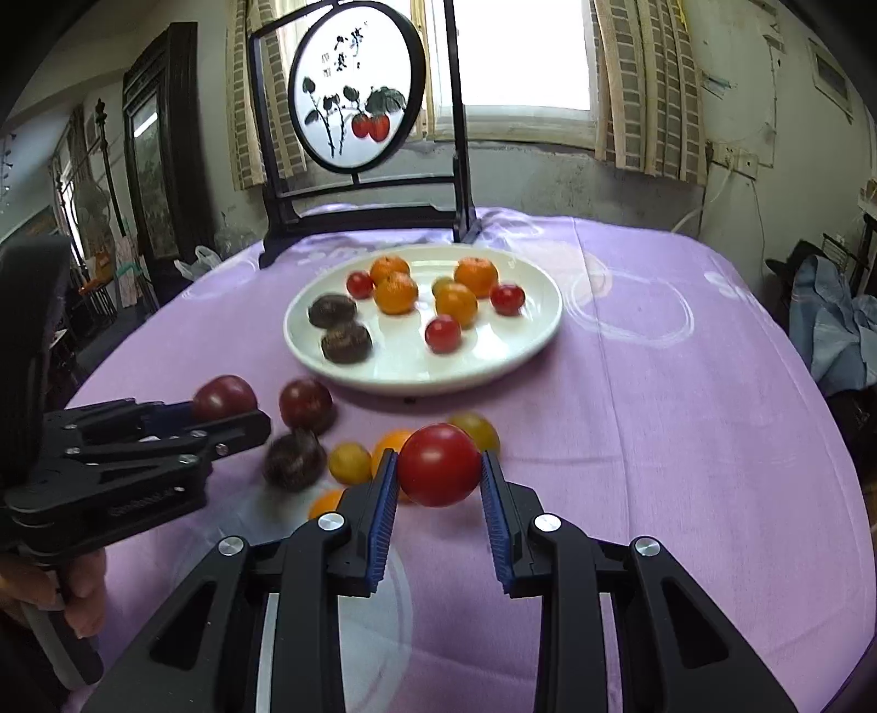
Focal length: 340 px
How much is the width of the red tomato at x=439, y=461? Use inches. about 1.1 inches
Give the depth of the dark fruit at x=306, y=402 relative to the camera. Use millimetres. about 209 millimetres
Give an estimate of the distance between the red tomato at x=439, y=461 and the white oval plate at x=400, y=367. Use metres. about 0.164 metres
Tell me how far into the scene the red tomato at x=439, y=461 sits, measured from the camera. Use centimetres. about 10.7 centimetres
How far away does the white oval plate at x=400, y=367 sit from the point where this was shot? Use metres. about 0.265 metres
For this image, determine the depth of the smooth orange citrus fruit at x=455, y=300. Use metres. about 0.284 metres
